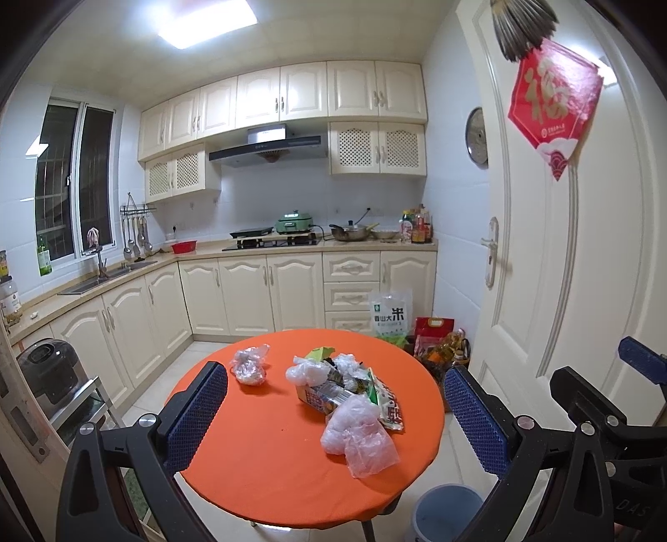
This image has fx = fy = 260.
<question>please estimate depth for point column 432, row 176
(Unit: feet) Roughly is fine. Answer in JSON.</question>
<answer>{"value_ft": 6}</answer>
<question>Depth ordering question: point column 117, row 223 in front of the orange cloth at column 259, row 458 relative to the camera? Answer in JSON.</question>
<answer>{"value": false}</answer>
<question>What's the distance between point column 244, row 77 and the white door at column 562, row 249? (Unit: feet) Roughly is fine. Answer in JSON.</question>
<answer>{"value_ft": 8}</answer>
<question>What's the distance to point column 334, row 200 from the camera position? (Unit: feet) Roughly is fine. Answer in JSON.</question>
<answer>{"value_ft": 8}</answer>
